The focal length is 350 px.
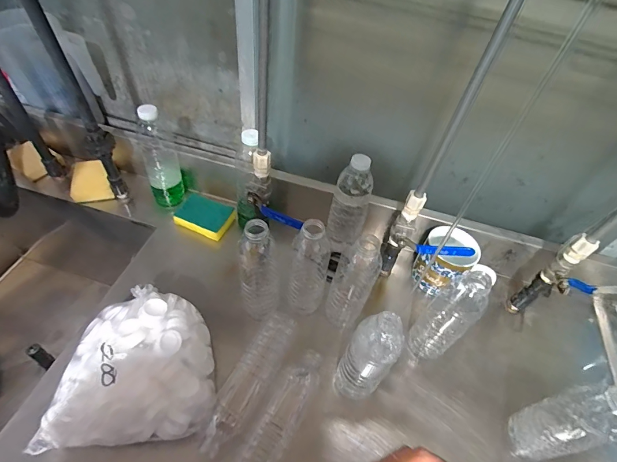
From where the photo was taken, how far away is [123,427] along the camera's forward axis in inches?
17.53

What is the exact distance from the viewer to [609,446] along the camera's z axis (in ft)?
1.693

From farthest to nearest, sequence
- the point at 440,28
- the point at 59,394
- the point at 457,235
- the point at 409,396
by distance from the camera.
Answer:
the point at 440,28
the point at 457,235
the point at 409,396
the point at 59,394

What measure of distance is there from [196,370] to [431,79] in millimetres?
729

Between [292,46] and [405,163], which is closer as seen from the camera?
[292,46]

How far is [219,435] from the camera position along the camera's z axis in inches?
18.81

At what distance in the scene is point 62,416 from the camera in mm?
426

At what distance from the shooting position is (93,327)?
0.478 m

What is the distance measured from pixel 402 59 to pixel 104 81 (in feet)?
2.224

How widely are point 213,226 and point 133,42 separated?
409 millimetres

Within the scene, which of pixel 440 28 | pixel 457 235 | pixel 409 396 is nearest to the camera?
pixel 409 396

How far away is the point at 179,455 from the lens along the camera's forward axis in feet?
1.527

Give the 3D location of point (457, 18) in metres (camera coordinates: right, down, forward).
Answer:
(0.290, -0.415, 0.690)

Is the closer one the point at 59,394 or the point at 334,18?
the point at 59,394

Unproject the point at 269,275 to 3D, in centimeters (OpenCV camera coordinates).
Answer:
(-6.5, 7.5, 59.2)

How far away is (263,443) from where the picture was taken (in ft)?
1.495

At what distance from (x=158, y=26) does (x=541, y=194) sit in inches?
31.12

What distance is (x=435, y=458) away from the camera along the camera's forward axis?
12.45 inches

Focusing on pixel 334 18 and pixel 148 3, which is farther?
pixel 334 18

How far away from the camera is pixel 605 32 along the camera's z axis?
63.7cm

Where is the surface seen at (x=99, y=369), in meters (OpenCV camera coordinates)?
(-0.258, 0.172, 0.439)

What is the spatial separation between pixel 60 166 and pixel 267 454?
73.4 centimetres

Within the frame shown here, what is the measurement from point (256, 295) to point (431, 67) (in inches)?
23.69
